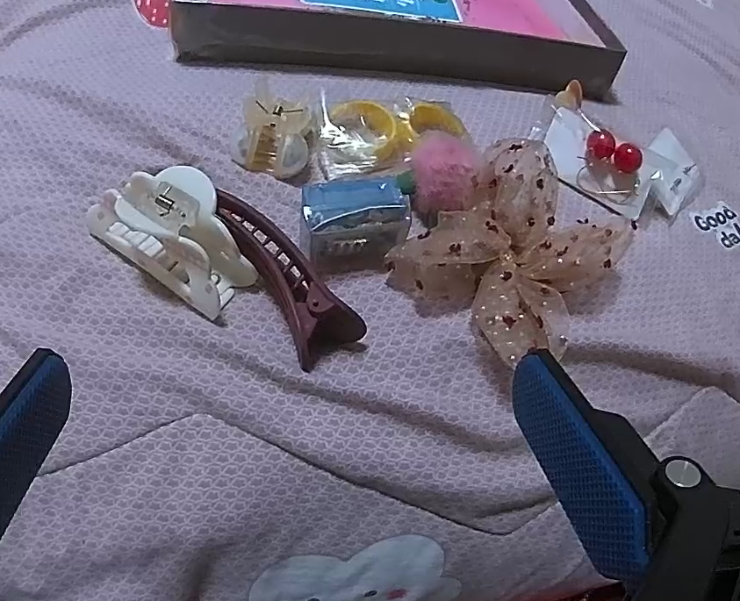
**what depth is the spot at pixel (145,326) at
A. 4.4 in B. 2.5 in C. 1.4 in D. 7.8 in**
D

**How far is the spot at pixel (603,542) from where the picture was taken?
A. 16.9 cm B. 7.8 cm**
B

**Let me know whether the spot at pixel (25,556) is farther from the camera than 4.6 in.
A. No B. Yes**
B

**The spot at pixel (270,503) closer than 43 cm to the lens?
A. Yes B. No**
A

